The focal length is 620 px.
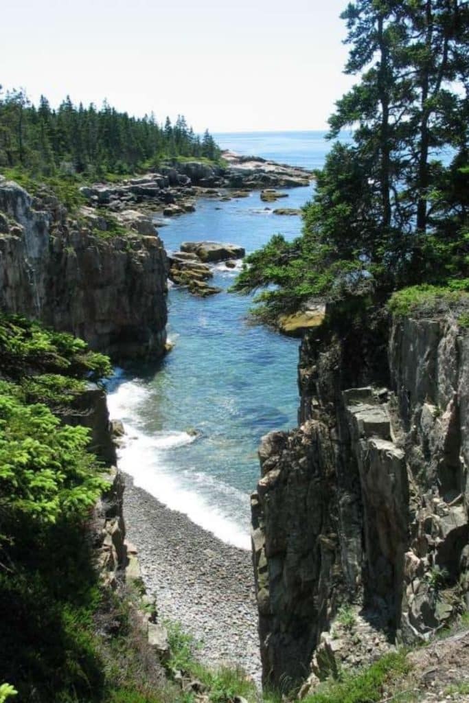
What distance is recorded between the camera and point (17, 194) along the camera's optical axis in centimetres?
3819

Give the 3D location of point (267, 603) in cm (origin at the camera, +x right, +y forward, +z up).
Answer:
(112, 2112, -854)

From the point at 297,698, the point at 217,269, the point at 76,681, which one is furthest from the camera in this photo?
the point at 217,269

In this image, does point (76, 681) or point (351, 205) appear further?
point (351, 205)

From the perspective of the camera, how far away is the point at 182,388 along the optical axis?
47.2 meters

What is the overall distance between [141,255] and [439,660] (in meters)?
46.9

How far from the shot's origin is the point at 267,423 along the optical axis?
1620 inches

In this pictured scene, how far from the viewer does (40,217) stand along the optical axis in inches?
1673

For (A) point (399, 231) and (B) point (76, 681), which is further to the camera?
(A) point (399, 231)

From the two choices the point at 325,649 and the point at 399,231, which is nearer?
the point at 325,649

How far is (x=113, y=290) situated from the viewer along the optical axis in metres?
52.7

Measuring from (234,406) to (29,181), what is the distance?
23.5 m

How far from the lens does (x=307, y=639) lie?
20812 millimetres

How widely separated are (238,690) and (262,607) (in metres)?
3.16

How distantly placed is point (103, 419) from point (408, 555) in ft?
33.2

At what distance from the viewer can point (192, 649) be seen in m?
22.4

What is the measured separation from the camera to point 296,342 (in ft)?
181

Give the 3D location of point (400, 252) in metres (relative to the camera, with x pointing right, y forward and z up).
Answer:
(6.02, 22.55, 3.60)

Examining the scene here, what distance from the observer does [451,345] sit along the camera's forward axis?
16156mm

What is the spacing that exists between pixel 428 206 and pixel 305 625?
18.9m

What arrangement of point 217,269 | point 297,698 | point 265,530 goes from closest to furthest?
point 297,698 → point 265,530 → point 217,269

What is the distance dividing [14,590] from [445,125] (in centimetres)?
2142

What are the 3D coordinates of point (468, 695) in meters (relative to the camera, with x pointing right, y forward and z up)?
(3.93, 10.45, -5.78)
